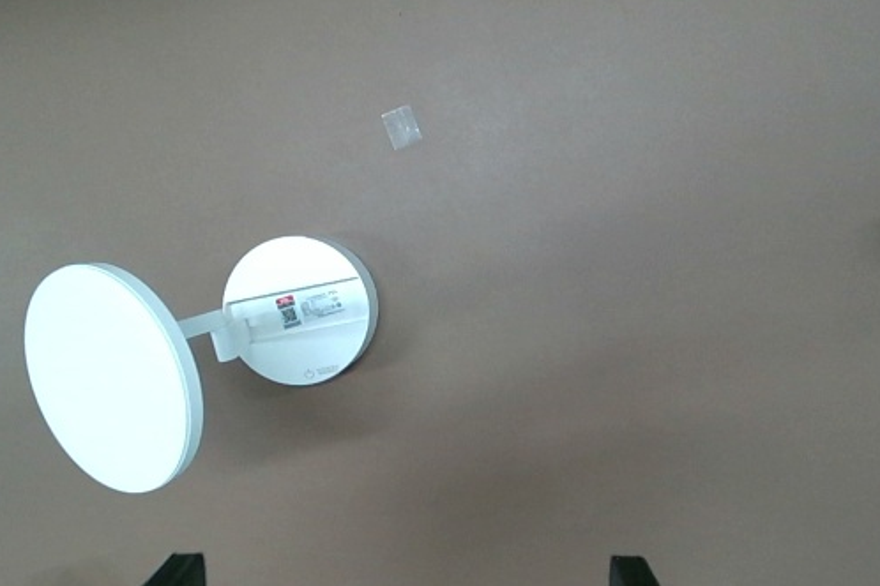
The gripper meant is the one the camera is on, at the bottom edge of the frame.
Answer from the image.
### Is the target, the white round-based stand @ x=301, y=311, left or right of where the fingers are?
Pretty sure it's left.

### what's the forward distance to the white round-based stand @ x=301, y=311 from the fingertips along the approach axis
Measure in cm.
About 37.9 cm, forward only.

